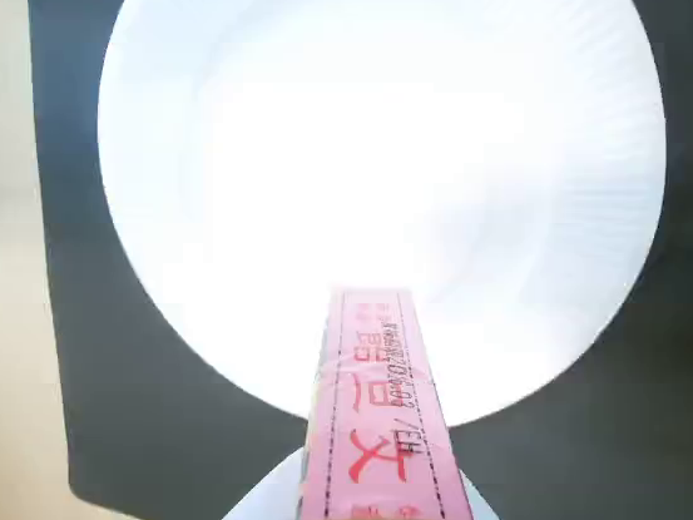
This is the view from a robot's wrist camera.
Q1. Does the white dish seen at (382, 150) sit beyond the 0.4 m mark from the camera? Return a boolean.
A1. false

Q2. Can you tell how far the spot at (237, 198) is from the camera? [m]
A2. about 0.197 m

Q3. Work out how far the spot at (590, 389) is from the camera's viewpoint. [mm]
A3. about 194 mm

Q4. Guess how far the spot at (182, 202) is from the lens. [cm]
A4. about 20.0 cm

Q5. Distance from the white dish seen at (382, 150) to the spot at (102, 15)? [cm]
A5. about 13.4 cm

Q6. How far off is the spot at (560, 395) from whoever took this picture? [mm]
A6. about 198 mm

